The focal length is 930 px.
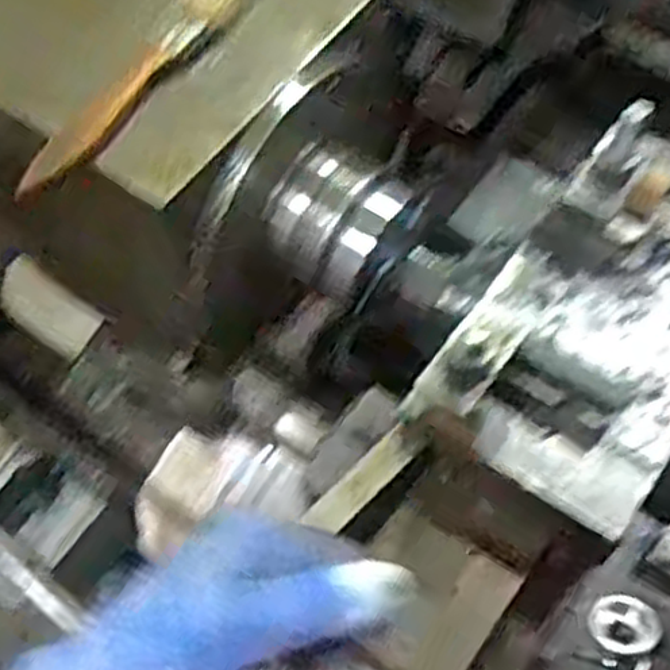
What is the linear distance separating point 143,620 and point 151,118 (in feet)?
0.697

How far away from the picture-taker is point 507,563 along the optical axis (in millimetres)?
446

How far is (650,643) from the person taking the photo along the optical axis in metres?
0.299

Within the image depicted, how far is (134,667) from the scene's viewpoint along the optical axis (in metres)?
0.290

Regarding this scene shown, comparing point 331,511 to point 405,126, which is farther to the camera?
point 405,126

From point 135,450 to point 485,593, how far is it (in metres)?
0.319

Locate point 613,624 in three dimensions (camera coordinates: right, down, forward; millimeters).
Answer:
(91, 94, 309)

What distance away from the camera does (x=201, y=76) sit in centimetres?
41.2

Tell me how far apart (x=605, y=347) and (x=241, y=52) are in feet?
0.736

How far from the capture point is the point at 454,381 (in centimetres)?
40.7

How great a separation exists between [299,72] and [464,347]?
0.467 ft

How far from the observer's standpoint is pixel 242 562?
0.314m

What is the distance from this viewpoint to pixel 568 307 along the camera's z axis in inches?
18.42

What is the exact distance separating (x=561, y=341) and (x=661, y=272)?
0.067 meters

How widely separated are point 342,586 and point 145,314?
1.292ft

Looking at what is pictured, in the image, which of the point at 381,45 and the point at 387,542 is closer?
the point at 387,542

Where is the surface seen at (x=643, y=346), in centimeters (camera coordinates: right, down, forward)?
(15.0, 0.5, 45.9)

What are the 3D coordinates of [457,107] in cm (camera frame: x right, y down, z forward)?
(8.7, -16.3, 66.4)

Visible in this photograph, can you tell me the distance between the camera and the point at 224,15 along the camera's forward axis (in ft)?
1.384

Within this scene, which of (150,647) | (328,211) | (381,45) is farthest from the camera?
(381,45)

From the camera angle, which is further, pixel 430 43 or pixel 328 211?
pixel 430 43

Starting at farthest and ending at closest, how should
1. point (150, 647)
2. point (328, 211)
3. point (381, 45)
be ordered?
point (381, 45) → point (328, 211) → point (150, 647)

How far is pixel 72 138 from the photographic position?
384 mm
